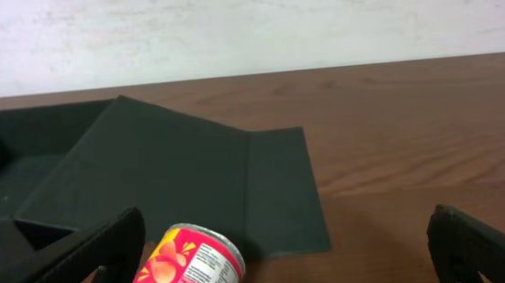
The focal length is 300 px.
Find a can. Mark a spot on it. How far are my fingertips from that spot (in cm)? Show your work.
Where the fingertips would meet: at (281, 228), depth ≈ 9.5 cm
Can: at (196, 258), depth ≈ 19.2 cm
Forward = object depth - fingertip depth = 19.2 - 9.5 = 9.7 cm
Right of the fingertips ≈ -5.6 cm
Down from the fingertips ≈ 5.6 cm
Straight-line distance = sqrt(forward^2 + right^2 + down^2) = sqrt(9.7^2 + (-5.6)^2 + 5.6^2) = 12.5 cm
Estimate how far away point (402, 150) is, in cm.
37.1
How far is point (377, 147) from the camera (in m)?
0.380
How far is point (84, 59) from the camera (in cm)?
59.7
